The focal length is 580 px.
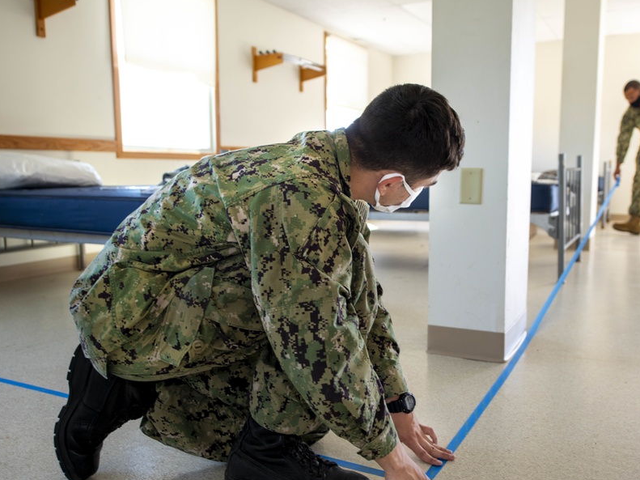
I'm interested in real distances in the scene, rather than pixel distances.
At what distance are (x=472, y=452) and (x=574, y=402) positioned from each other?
0.46 metres

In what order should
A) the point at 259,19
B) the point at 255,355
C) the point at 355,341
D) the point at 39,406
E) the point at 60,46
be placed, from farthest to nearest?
the point at 259,19, the point at 60,46, the point at 39,406, the point at 255,355, the point at 355,341

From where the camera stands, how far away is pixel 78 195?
8.75 ft

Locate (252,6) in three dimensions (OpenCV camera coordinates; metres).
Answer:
(-0.62, -2.16, 5.37)

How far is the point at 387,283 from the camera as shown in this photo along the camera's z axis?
3.41 meters

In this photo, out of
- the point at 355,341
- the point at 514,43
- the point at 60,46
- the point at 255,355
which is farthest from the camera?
the point at 60,46

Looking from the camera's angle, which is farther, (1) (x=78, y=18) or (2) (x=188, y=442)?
(1) (x=78, y=18)

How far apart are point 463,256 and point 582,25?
11.7ft

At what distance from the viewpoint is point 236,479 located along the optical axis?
43.7 inches

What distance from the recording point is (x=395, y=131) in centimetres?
97

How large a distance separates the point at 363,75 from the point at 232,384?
699 cm

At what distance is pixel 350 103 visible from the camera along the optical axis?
291 inches

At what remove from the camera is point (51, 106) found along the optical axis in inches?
141

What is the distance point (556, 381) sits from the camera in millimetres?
1788

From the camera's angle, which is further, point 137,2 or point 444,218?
point 137,2

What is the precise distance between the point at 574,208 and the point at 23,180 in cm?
352

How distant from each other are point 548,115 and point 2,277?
6.92 metres

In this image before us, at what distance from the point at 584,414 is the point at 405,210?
2.27 meters

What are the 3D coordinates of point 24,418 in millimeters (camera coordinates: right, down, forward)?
(-783, 472, 1506)

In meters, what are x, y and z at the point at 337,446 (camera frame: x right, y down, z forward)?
(0.04, 0.50, 1.38)

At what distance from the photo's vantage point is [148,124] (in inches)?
174

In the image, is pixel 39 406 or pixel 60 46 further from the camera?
pixel 60 46

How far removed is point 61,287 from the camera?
129 inches
